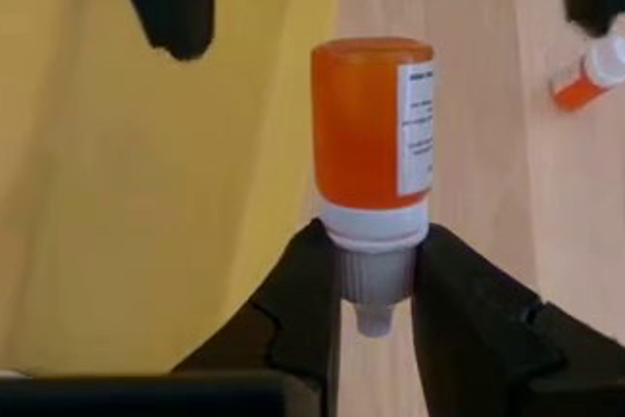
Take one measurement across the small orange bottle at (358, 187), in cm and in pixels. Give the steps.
Real size ≈ 1.7 cm
Endpoints: (318, 187), (429, 187)
Size in pixels = 429 - 318 = 111 px
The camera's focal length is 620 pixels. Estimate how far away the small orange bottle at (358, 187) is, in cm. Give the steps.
Distance from the camera = focal length × real size / size in pixels = 620 × 1.7 / 111 = 9.5 cm
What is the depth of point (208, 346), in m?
0.063
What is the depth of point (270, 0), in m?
0.258
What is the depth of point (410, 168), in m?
0.094
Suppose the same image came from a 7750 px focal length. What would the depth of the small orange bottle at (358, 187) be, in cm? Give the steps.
Distance from the camera = focal length × real size / size in pixels = 7750 × 1.7 / 111 = 118.7 cm
